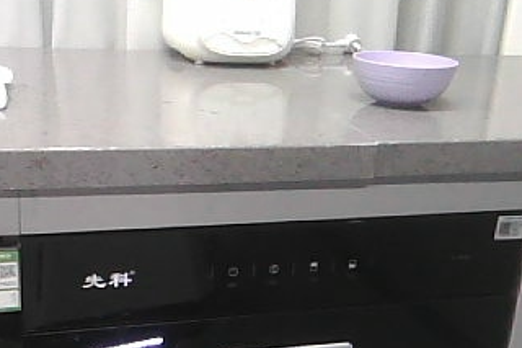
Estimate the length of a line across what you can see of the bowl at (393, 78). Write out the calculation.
Actual size ≈ 12.0 cm
Edge pixels: (356, 78), (452, 78)
Apparent size = 452 - 356 = 96 px
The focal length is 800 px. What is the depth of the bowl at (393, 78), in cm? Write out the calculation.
Distance = focal length · actual size / apparent size = 800 · 12.0 / 96 = 100.0 cm
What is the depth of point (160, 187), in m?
0.823
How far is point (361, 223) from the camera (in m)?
0.912
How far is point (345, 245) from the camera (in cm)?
91.7
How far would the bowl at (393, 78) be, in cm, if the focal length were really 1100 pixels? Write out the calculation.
Distance = focal length · actual size / apparent size = 1100 · 12.0 / 96 = 137.5 cm
